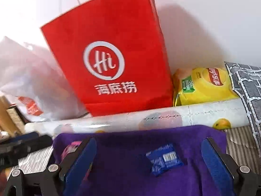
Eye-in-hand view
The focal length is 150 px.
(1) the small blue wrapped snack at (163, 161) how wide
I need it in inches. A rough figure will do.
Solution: 2 in
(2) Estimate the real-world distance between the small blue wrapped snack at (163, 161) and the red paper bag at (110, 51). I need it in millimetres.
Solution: 211 mm
